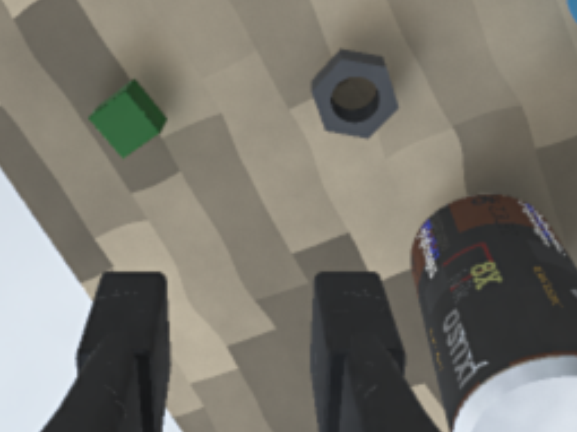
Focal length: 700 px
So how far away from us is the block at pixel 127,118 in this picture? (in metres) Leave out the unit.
0.299
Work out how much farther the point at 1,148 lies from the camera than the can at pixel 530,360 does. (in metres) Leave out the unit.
0.100
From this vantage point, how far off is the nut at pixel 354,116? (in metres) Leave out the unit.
0.305
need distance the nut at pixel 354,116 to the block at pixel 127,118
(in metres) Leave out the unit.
0.098
